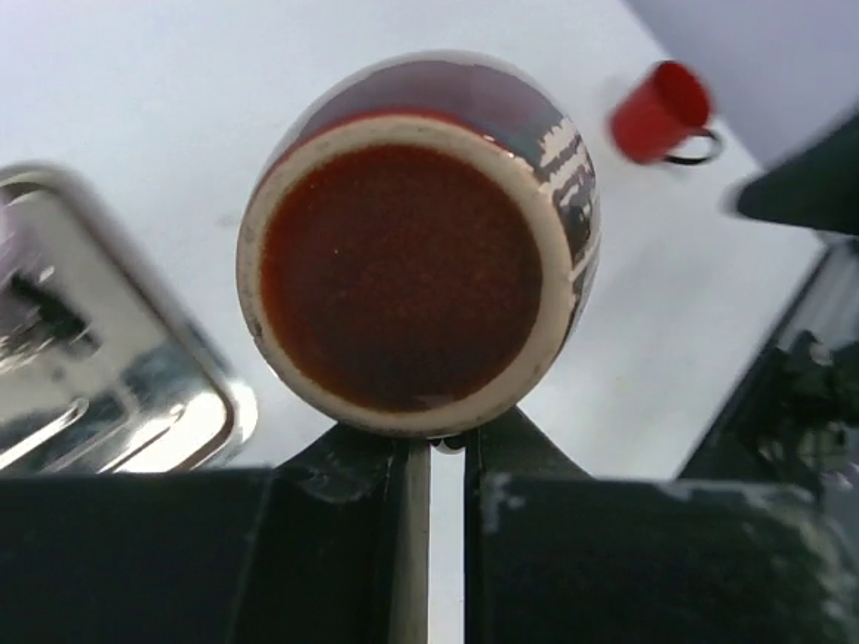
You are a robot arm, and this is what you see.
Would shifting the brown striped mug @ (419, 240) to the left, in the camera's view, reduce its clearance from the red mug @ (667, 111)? no
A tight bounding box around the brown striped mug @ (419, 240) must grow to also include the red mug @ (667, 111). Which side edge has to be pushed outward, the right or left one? right
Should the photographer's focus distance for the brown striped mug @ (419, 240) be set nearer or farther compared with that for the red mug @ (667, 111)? nearer
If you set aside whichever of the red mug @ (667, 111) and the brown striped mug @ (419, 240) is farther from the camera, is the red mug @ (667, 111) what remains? no
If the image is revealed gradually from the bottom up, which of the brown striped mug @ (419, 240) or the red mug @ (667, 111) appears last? the red mug
